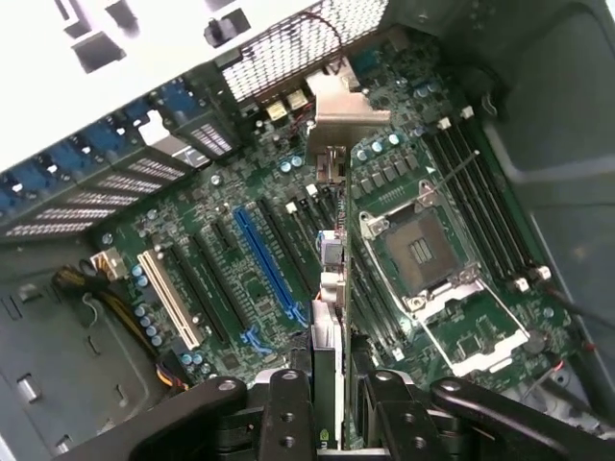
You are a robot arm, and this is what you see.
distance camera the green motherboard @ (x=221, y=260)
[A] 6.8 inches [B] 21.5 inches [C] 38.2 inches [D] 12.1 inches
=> D
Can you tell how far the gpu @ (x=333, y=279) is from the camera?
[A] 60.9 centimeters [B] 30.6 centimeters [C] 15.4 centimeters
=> C
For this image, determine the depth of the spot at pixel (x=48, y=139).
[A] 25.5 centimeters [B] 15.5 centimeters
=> B
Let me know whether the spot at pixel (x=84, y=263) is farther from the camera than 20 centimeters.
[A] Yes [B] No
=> A
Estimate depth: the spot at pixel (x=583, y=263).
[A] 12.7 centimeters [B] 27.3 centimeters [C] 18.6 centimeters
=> B
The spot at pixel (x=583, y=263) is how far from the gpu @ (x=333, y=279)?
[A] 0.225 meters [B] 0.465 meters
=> A
